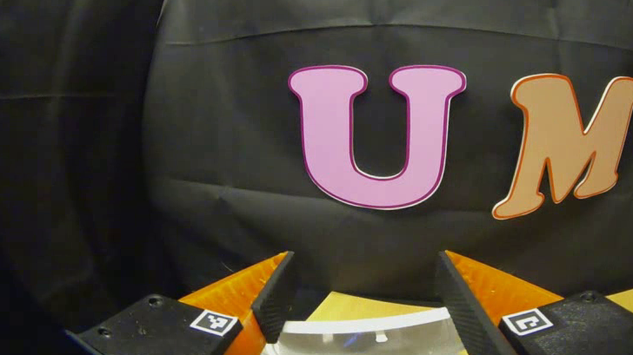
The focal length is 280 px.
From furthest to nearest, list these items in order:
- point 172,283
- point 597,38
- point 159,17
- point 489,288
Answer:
point 172,283 > point 159,17 > point 597,38 > point 489,288

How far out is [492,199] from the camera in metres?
0.42

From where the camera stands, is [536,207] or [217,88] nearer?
[536,207]

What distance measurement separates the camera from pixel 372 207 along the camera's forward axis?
523mm

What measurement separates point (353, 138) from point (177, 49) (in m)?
0.49

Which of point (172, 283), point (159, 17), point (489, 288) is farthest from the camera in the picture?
point (172, 283)

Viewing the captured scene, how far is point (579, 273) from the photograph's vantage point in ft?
1.36

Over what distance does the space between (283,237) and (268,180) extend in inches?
5.98

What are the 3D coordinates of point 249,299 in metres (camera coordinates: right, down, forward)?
(-0.032, 0.062, 0.111)

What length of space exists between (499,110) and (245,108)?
19.21 inches

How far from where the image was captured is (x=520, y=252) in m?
0.45

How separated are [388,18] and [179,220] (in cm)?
71.6

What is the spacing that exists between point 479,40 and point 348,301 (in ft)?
2.44

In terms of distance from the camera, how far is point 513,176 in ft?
1.28

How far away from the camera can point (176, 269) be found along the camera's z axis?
0.74m

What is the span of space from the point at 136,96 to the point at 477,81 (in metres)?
0.72

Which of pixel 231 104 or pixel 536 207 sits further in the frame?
pixel 231 104

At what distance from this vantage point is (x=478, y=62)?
0.35 meters

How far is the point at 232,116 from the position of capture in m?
0.56

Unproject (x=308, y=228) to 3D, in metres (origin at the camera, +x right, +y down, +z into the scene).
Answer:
(-0.021, 0.126, 0.588)

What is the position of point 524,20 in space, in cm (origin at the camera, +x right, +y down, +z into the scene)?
(34.3, -28.9, 28.8)

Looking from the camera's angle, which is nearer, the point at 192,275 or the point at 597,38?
the point at 597,38

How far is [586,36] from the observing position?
239mm
